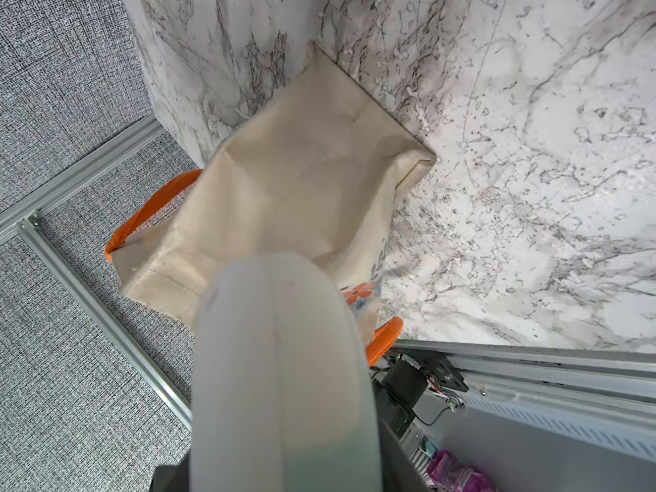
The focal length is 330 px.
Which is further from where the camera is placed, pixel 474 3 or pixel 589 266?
pixel 589 266

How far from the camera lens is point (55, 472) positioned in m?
0.685

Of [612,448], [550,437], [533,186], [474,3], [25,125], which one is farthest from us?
[25,125]

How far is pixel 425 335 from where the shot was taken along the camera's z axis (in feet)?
1.728

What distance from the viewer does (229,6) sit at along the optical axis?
353 millimetres

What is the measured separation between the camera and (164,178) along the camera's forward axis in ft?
2.745

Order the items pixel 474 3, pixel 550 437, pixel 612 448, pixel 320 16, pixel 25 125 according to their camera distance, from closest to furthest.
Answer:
1. pixel 474 3
2. pixel 320 16
3. pixel 612 448
4. pixel 550 437
5. pixel 25 125

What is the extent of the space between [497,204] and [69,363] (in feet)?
3.029

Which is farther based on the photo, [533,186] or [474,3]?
[533,186]

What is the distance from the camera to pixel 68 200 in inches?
30.47

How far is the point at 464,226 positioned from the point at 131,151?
2.721 ft

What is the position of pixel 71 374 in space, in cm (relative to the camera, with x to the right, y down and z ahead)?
(-61.3, 28.5, 72.8)

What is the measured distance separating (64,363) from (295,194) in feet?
2.634

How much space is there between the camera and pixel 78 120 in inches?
26.10

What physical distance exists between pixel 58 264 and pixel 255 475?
0.939m

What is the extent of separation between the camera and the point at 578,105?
205mm

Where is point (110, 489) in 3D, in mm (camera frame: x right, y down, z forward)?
(-504, 525, 712)

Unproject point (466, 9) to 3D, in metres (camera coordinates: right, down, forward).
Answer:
(0.081, -0.132, 0.211)

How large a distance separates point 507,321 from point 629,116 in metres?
0.225

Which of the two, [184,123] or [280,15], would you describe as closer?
[280,15]

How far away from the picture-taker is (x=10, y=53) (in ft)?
1.525

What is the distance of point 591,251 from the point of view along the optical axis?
25.5 cm

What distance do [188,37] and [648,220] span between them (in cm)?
52.1
